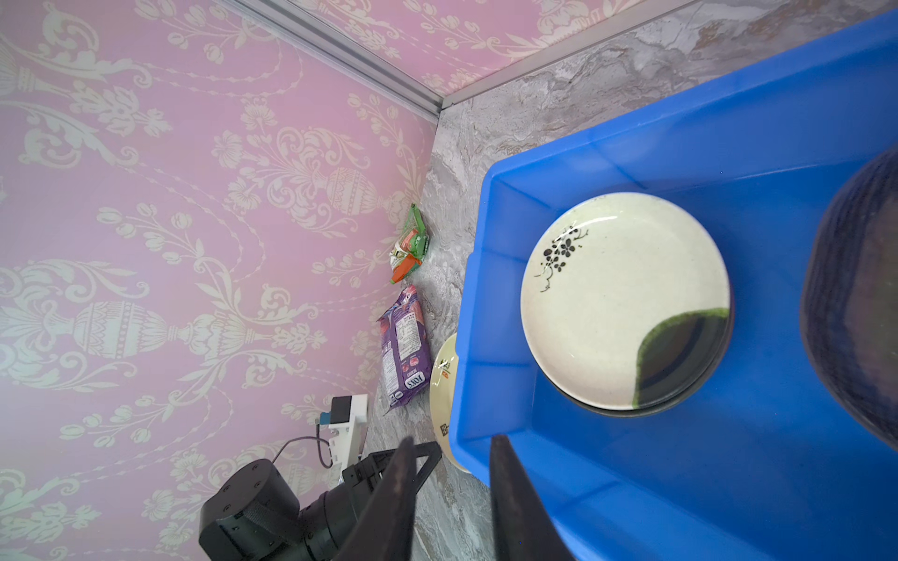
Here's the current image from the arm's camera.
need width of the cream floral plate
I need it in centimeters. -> 15.0 centimetres
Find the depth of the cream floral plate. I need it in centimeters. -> 25.0 centimetres
